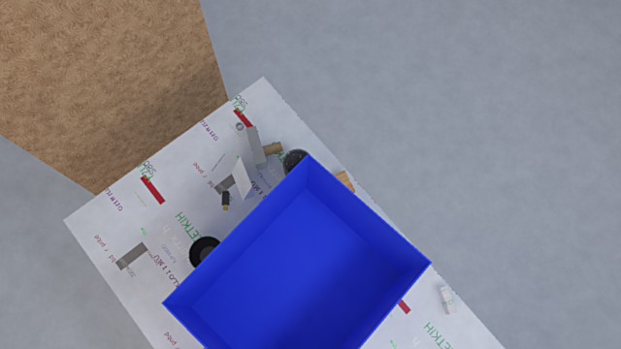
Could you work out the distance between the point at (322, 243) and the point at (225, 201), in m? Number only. 0.257
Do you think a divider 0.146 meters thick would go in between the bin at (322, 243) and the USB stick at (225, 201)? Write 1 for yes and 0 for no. 0
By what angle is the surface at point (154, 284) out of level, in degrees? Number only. 0
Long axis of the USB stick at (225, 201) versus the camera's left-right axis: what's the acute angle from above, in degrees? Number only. 89
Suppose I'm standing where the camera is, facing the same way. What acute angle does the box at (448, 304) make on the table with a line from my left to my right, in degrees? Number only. 74
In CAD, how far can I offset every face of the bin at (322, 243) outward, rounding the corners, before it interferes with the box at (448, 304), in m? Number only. 0.080
